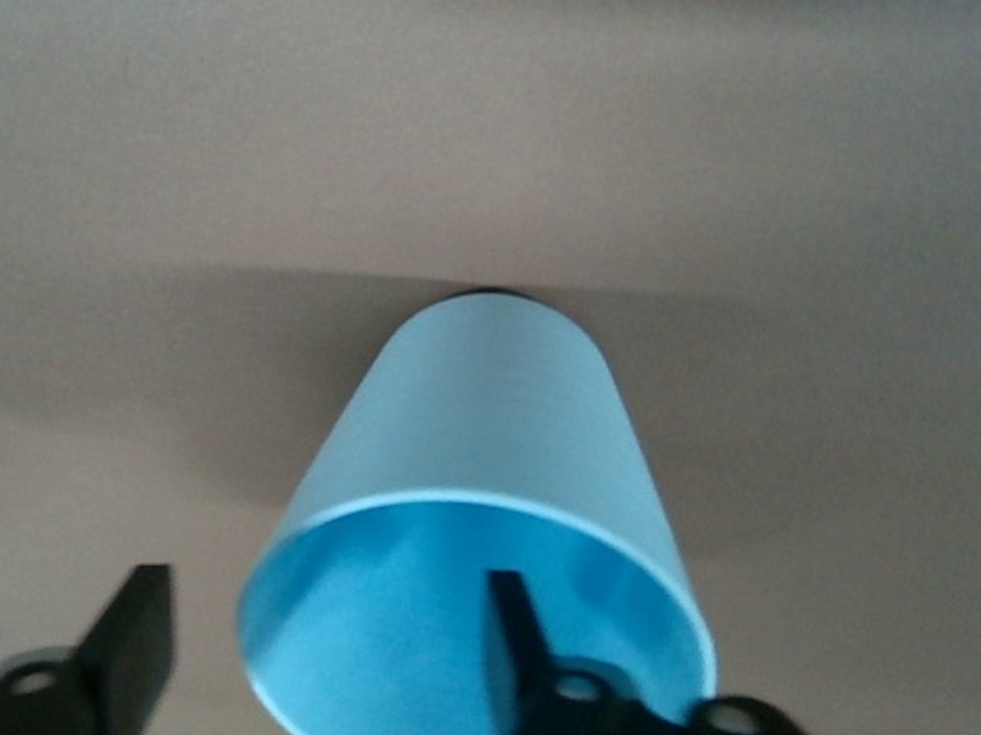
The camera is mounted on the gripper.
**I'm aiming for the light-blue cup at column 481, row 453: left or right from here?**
right

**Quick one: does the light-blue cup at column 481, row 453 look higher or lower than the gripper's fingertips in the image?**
higher

